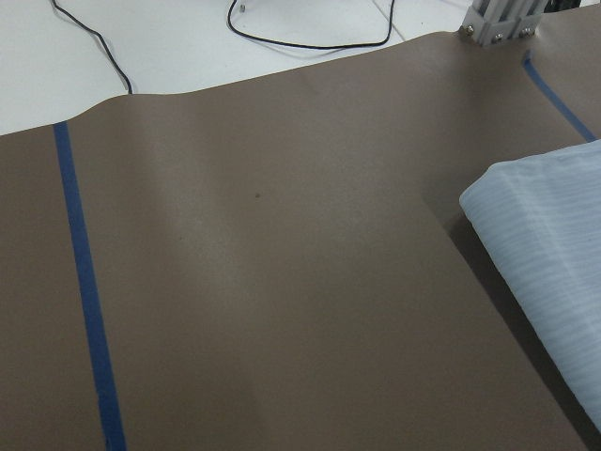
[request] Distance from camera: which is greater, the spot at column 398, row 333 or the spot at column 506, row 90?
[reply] the spot at column 506, row 90
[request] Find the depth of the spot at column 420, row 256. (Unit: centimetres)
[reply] 29.6 cm
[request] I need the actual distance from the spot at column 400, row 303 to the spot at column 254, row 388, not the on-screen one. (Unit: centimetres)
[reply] 10.3 cm
